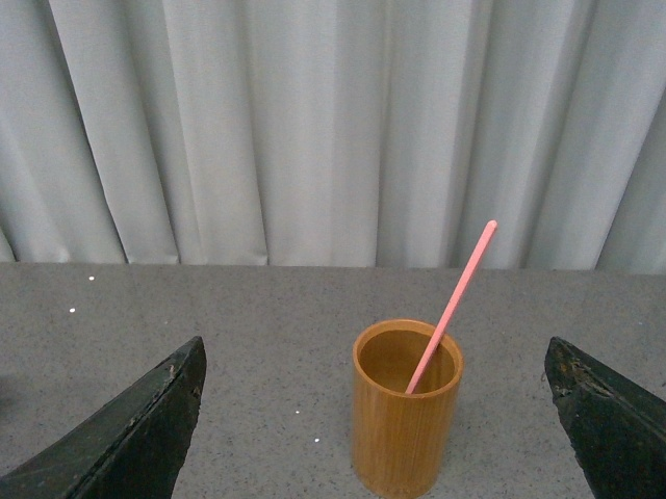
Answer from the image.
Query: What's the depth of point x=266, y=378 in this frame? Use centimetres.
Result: 46.1 centimetres
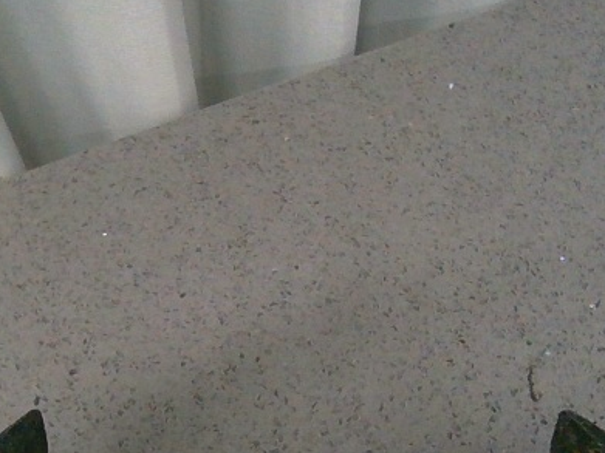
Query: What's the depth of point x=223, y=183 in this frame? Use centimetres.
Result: 33.1 centimetres
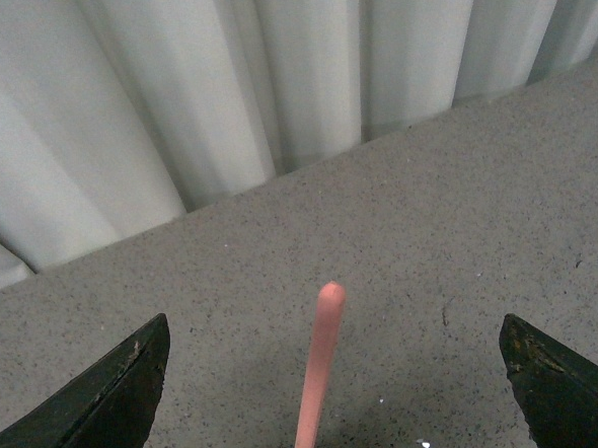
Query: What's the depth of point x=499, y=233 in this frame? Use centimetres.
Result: 37.6 centimetres
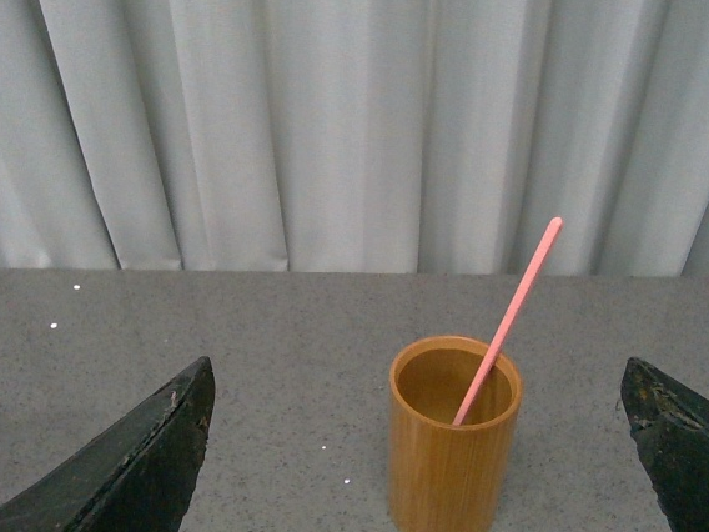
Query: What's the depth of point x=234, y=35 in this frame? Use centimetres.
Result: 50.6 centimetres
